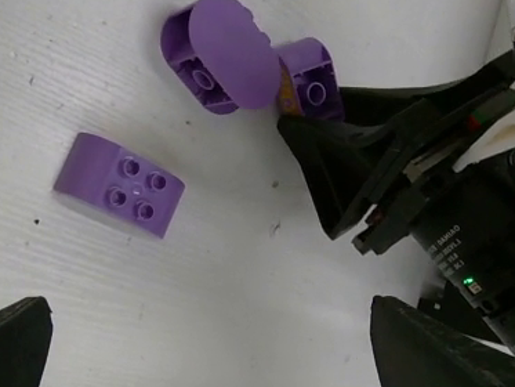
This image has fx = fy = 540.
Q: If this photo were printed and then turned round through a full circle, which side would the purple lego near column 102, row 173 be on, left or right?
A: Left
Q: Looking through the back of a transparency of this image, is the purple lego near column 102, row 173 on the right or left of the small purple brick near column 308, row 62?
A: Right
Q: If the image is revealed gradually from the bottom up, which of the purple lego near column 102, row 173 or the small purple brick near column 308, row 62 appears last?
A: The small purple brick
